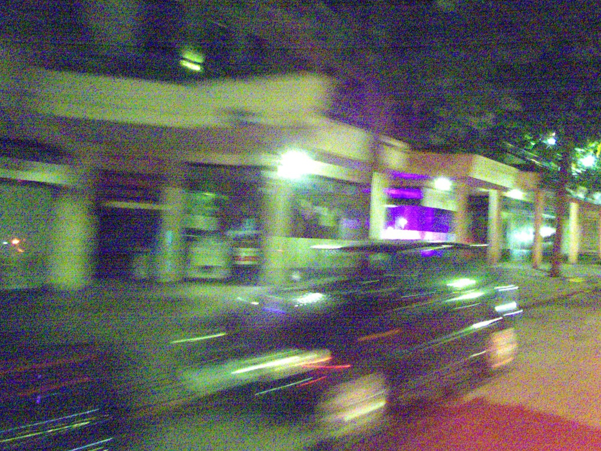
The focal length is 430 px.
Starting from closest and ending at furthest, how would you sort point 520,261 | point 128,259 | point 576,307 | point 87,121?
point 87,121 → point 576,307 → point 128,259 → point 520,261

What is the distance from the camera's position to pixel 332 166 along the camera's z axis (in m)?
11.2

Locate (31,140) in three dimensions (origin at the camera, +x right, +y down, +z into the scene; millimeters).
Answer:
(-4275, -1293, 6699)

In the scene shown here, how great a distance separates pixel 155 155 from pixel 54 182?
9.76ft

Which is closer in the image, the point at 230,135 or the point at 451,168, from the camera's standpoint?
the point at 230,135

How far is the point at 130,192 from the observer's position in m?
10.9

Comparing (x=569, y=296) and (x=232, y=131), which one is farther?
(x=569, y=296)

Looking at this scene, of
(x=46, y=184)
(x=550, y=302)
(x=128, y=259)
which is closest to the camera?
(x=46, y=184)

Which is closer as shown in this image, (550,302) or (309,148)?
(309,148)

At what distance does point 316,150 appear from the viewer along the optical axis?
8138mm

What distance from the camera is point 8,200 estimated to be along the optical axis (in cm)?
652

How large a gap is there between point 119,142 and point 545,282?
36.0ft

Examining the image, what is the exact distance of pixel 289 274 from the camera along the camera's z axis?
15.0 ft

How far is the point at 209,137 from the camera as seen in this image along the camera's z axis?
24.3ft

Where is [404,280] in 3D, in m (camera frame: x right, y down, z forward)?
(1.30, 0.66, 5.51)

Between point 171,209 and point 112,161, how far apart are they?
173 cm

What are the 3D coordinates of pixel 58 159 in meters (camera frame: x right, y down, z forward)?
(-4.34, -1.14, 7.59)

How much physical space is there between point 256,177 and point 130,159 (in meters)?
2.89

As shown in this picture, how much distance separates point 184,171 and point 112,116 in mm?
3485

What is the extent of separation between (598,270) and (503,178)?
582 cm

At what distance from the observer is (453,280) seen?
442cm

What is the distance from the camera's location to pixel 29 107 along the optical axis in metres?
5.82

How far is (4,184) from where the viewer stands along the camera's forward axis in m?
6.58
